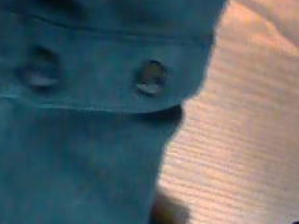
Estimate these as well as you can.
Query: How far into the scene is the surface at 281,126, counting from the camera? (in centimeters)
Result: 25.7 cm
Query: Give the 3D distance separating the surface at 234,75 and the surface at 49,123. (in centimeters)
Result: 10.1 cm
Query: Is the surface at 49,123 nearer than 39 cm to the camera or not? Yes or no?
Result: Yes
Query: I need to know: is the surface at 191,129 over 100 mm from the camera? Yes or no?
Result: Yes
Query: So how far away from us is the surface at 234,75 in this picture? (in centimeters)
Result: 23.6 cm
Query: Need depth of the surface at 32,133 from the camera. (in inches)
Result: 7.9 in
